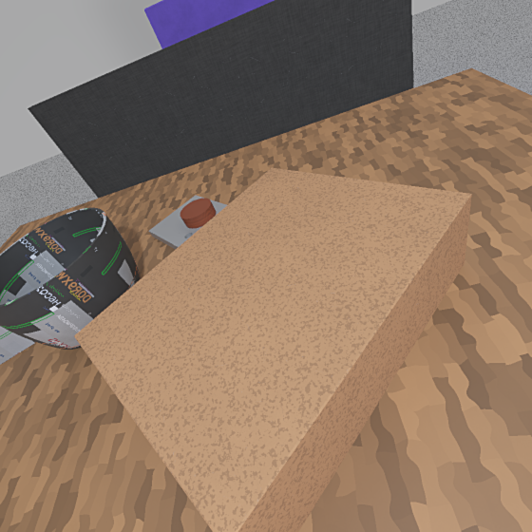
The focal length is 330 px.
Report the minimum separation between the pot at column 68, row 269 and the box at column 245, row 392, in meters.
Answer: 0.057
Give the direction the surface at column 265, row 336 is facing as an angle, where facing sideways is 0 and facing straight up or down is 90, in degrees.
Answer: 90
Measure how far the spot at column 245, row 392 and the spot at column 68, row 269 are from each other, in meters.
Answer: 0.213
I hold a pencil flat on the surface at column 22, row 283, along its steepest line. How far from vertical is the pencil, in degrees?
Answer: 7
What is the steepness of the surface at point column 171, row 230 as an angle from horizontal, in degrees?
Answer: 0
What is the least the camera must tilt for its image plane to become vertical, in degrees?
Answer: 40
